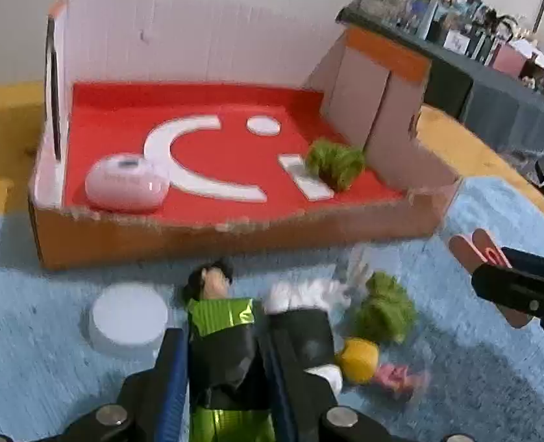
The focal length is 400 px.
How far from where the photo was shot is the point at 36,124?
0.309 m

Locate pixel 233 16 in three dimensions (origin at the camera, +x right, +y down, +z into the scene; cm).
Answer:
(-3.1, -19.0, 33.4)

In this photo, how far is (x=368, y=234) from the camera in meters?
0.258

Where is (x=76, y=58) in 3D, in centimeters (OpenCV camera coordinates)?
(-16.6, -14.5, 29.6)

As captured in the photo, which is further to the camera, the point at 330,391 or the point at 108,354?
the point at 108,354

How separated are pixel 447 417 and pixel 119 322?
171mm

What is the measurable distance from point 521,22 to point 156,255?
220.4cm

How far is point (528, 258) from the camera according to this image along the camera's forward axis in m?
0.187

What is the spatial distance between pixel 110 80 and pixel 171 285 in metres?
0.222

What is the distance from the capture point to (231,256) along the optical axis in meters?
0.230

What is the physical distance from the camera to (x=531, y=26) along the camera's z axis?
5.334 ft

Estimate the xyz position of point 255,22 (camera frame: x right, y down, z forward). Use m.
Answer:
(-0.011, -0.188, 0.344)

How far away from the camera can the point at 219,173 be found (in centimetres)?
29.3

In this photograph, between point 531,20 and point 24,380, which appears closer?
point 24,380

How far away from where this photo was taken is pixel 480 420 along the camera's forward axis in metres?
0.176

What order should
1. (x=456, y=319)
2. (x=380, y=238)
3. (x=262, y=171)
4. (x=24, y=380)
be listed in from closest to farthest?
(x=24, y=380) < (x=456, y=319) < (x=380, y=238) < (x=262, y=171)

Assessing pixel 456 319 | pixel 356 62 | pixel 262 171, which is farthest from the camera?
pixel 356 62

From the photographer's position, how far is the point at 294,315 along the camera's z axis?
0.184 m

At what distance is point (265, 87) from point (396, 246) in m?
0.210

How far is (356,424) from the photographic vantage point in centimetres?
7.5

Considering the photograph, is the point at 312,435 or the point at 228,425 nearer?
the point at 312,435

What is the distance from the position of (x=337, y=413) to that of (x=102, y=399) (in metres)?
0.112

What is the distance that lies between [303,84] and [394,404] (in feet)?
1.058
